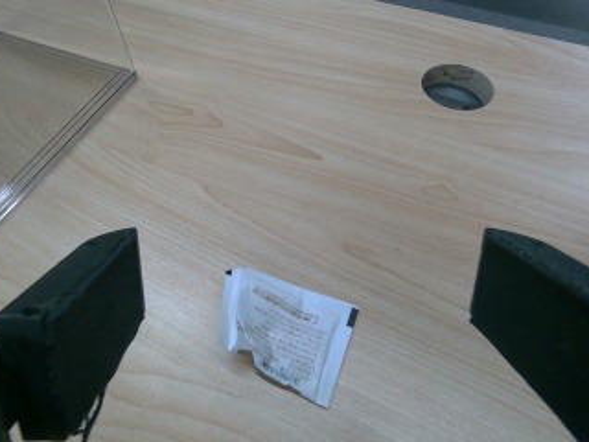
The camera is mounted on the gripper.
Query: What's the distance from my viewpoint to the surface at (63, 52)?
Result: Looks like 31.2 cm.
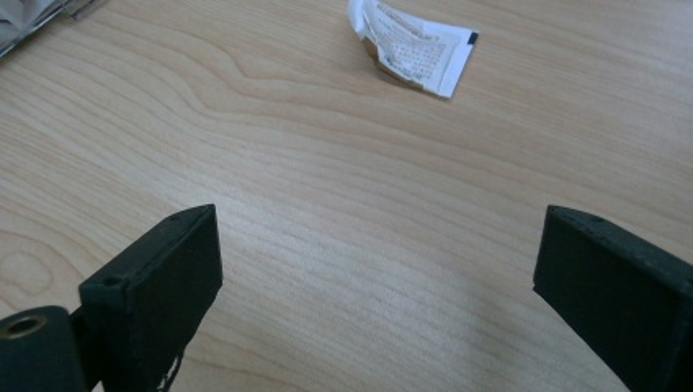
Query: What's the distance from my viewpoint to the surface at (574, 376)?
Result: Looks like 10.7 cm.
